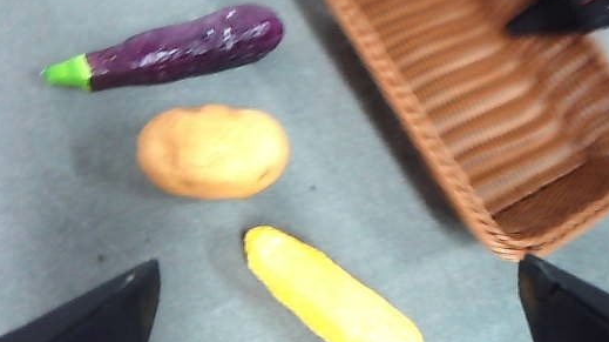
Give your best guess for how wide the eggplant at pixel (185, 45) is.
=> Around 3.8 cm
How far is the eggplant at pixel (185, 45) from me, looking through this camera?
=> Around 37.8 cm
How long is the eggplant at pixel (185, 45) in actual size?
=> Around 15.9 cm
